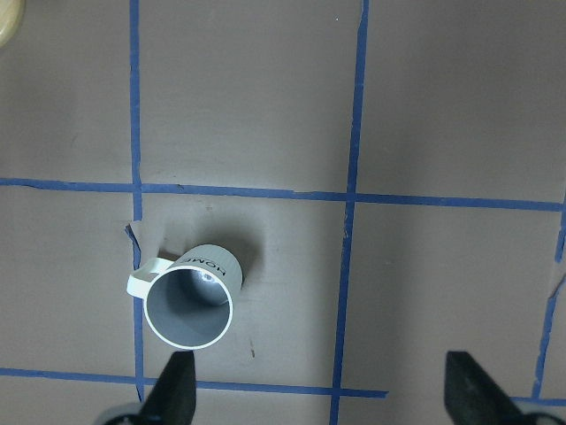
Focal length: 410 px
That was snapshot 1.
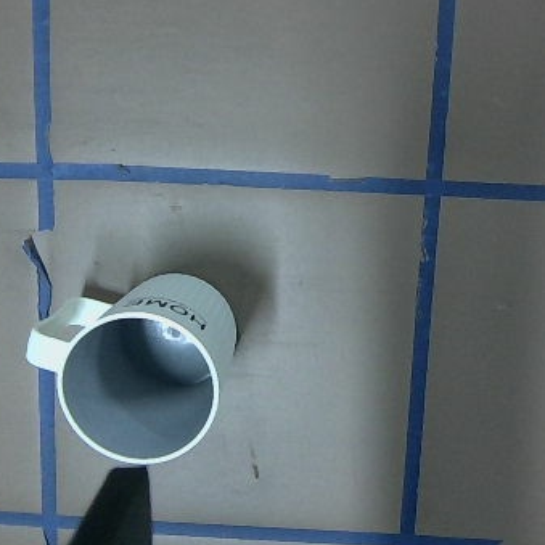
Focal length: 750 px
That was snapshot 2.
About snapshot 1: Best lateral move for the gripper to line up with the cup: left.
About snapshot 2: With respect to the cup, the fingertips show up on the right side of the frame.
